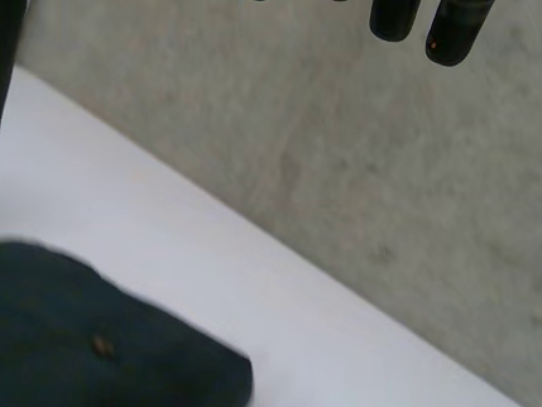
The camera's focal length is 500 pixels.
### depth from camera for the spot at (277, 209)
768 mm

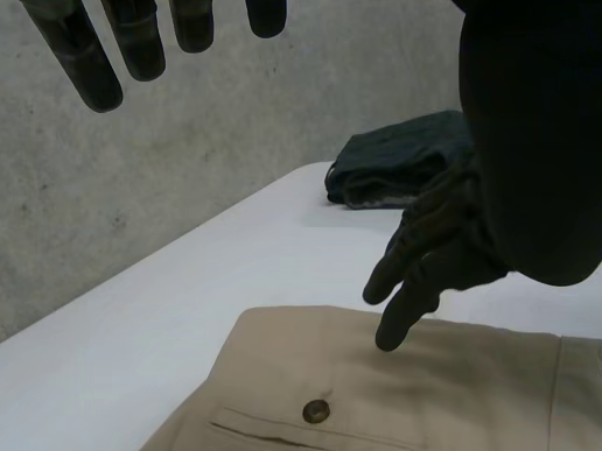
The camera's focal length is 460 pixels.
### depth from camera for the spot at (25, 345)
567 mm

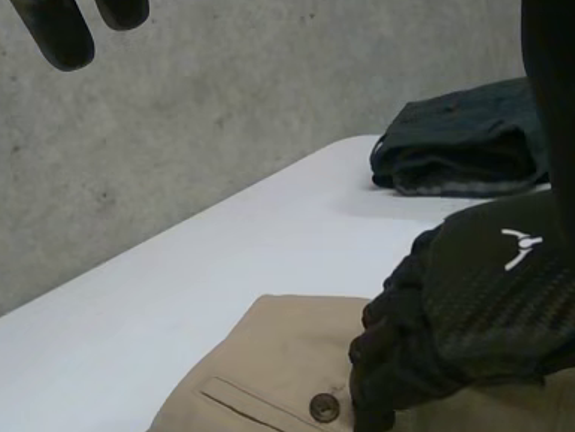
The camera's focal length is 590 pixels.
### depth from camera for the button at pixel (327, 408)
300 mm

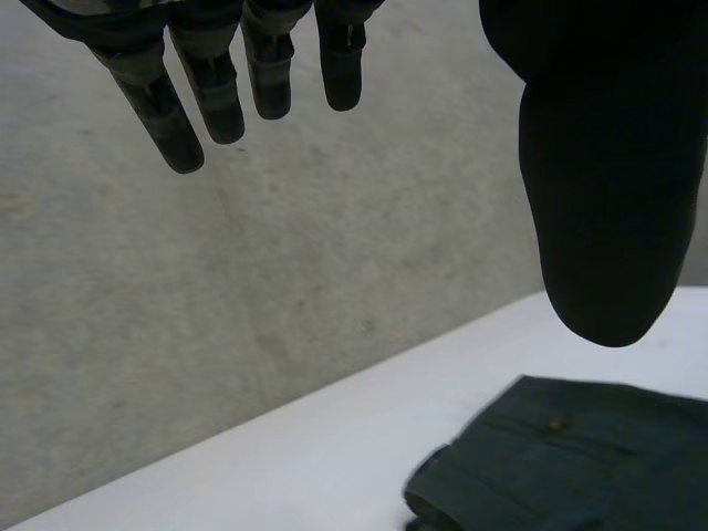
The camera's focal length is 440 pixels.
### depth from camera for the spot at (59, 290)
595 mm

